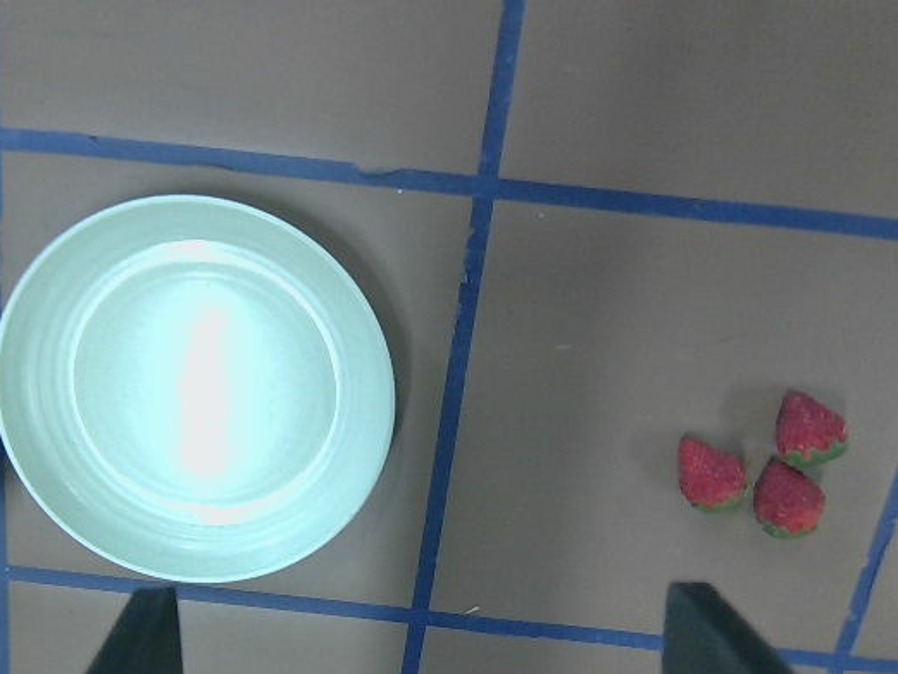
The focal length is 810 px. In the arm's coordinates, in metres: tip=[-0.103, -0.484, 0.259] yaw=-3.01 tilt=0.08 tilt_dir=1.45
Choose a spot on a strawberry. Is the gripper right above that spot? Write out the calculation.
Strawberry: pixel (710, 473)
Going straight down, the gripper lands at: (406, 341)
Gap right in the image ≈ 0.149 m
Gap up in the image ≈ -0.063 m
Image right, in the arm's axes = (cos(yaw), sin(yaw)) = (cos(-3.01), sin(-3.01)) = (-0.991, -0.131)
Image up, in the arm's axes = (-sin(yaw), cos(yaw)) = (0.131, -0.991)
Move = gap right × image right + gap up × image up = 0.149 × (-0.991, -0.131) + (-0.063) × (0.131, -0.991) = (-0.156, 0.043) m
Goal = tip + move = (-0.103, -0.484) + (-0.156, 0.043) = (-0.259, -0.441) m
Distance to move = √((-0.156)² + 0.043²) = 0.162 m
Lined up (within 0.02 m)? 0.162 ≥ 0.02, so no
